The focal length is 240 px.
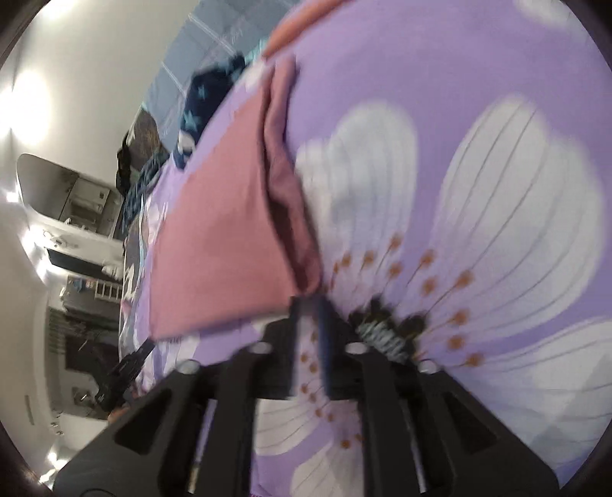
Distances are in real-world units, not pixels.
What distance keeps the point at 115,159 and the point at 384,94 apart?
6.925 feet

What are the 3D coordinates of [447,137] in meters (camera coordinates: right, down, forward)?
(0.066, -0.049, 0.088)

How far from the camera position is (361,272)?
4.42 inches

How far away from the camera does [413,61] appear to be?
100mm

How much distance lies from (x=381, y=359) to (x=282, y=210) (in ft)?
0.382

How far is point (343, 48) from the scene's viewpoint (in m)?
0.153

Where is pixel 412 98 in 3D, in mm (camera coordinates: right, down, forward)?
(58, -79, 102)

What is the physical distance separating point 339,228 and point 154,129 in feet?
4.796

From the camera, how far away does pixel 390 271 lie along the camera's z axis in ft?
0.332

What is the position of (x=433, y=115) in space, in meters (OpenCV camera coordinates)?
(0.064, -0.064, 0.093)

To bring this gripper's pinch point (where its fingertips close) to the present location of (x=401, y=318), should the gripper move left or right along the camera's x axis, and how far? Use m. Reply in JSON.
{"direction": "right", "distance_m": 0.040}

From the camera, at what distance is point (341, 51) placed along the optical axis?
6.08 inches

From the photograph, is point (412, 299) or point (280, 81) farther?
point (280, 81)

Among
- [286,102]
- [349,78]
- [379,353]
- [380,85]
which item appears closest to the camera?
[379,353]

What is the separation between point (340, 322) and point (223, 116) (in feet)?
1.395

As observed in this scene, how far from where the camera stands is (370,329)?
0.102m

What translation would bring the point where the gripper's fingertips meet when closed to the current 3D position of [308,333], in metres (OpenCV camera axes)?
(0.000, 0.018, 0.003)

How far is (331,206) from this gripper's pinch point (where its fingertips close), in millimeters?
59

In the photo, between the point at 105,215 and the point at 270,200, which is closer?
the point at 270,200

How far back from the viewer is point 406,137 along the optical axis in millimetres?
105

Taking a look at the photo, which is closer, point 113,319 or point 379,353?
point 379,353

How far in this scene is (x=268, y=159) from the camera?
0.185 m

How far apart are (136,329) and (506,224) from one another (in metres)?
0.899

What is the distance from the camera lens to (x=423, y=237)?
93mm

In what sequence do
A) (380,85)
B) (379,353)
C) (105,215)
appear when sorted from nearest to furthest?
(379,353) → (380,85) → (105,215)

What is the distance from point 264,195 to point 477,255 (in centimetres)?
14.6

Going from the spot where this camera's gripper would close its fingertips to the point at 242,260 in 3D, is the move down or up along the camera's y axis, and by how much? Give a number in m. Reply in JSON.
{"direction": "up", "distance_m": 0.022}
